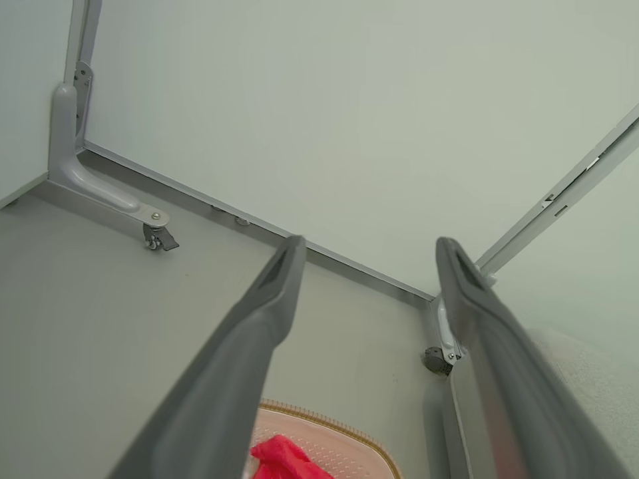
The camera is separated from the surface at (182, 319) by 0.63 metres.
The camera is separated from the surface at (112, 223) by 0.71 metres.
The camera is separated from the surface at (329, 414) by 0.62 metres.
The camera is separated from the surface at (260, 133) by 0.67 metres.
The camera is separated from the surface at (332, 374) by 0.69 metres.
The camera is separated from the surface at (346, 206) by 0.76 metres.
